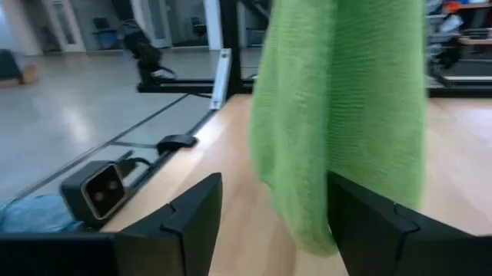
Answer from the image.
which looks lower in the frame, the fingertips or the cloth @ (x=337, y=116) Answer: the fingertips
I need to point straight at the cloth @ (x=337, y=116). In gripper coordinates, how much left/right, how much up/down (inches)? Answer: 1.1 inches to the right, 1.1 inches up
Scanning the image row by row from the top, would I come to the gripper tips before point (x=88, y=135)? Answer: no
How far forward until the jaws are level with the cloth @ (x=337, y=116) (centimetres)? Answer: about 0.6 centimetres
